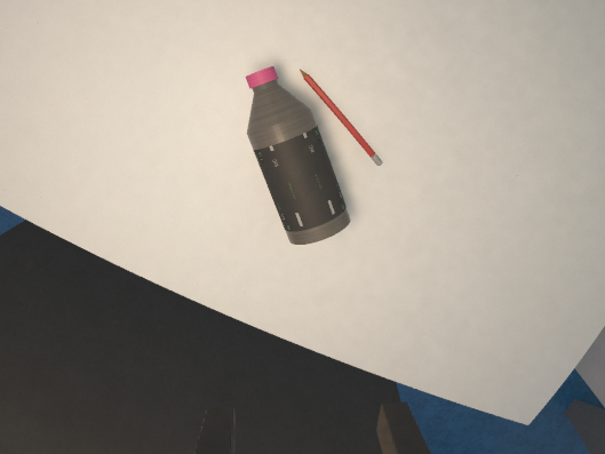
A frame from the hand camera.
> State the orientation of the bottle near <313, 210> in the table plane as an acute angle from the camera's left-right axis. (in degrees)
around 70 deg
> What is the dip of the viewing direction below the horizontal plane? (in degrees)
around 71 deg
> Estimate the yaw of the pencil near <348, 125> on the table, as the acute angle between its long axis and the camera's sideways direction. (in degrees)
around 50 deg
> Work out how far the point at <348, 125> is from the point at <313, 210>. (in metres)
around 0.105 meters
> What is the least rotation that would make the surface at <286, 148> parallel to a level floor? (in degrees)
around 1 deg
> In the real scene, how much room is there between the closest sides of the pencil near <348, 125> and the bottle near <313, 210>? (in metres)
around 0.022 meters
